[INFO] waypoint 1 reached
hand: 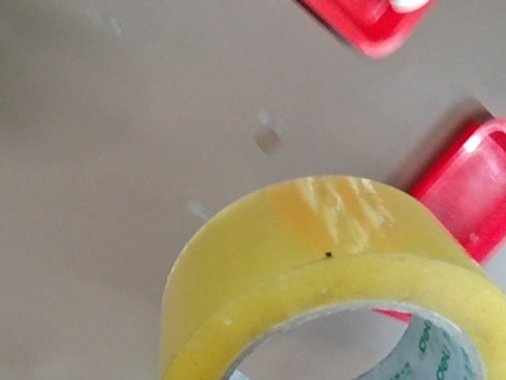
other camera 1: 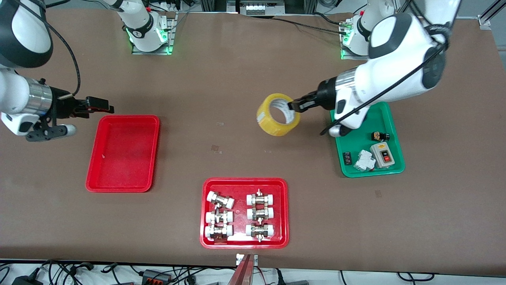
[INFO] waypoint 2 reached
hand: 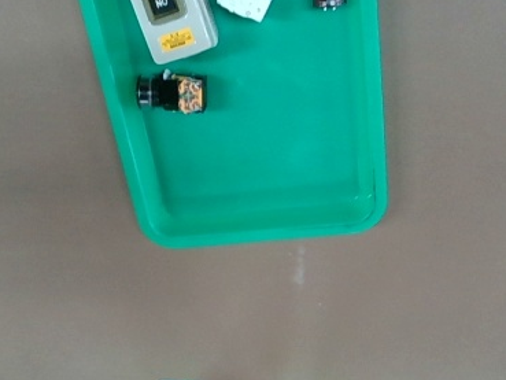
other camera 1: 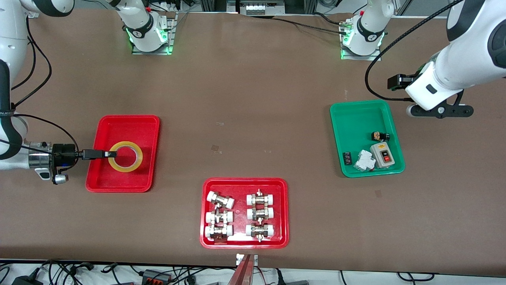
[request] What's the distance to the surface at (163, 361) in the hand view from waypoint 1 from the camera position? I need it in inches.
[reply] The surface at (163, 361) in the hand view from waypoint 1 is at a depth of 5.6 in.
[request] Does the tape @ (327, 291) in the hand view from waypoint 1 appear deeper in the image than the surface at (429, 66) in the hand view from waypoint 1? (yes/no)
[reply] No
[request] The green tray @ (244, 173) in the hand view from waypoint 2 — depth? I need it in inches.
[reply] The estimated depth of the green tray @ (244, 173) in the hand view from waypoint 2 from the camera is 22.5 in.
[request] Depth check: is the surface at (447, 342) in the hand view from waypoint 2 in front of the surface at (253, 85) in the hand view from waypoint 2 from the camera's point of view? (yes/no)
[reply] No
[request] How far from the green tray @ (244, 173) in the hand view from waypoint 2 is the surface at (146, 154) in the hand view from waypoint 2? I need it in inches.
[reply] The estimated distance from the green tray @ (244, 173) in the hand view from waypoint 2 to the surface at (146, 154) in the hand view from waypoint 2 is 4.2 in.
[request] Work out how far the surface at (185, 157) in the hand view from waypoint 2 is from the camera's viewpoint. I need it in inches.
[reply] The distance between the camera and the surface at (185, 157) in the hand view from waypoint 2 comes out to 22.4 in.
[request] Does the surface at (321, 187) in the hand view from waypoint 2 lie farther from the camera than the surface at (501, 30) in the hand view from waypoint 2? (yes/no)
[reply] Yes
